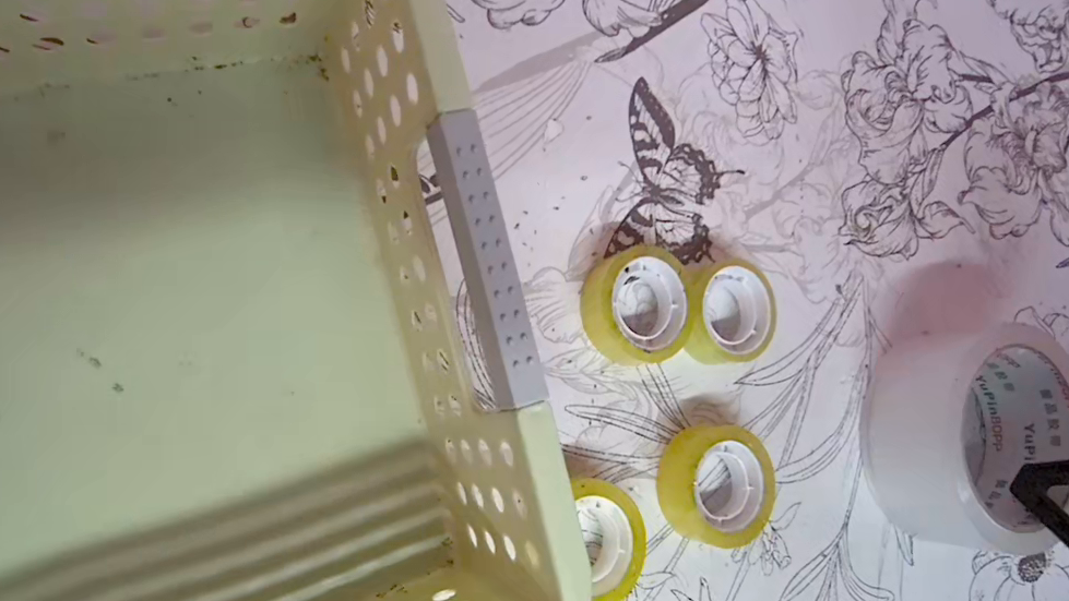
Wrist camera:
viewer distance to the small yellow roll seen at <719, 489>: 33 centimeters
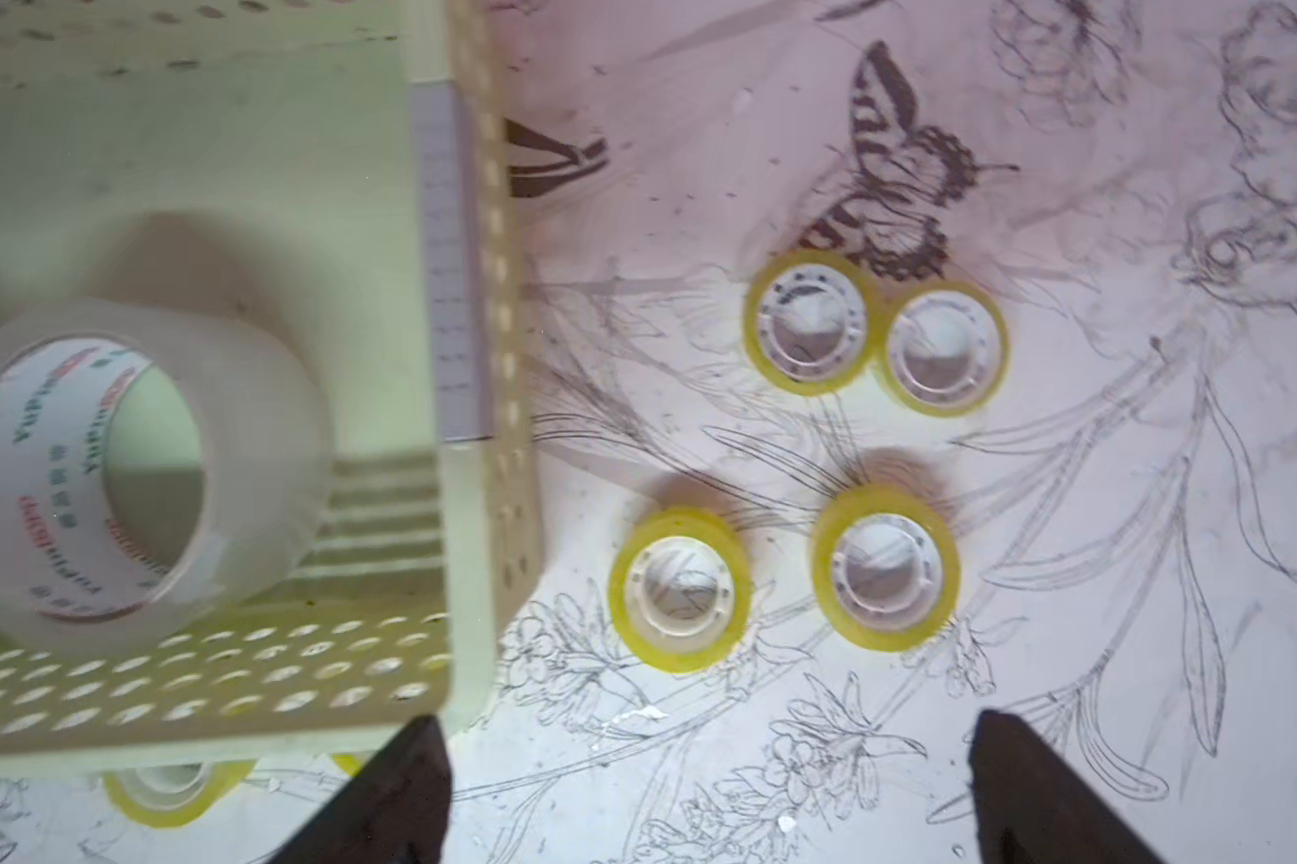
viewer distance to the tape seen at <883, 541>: 24 centimeters
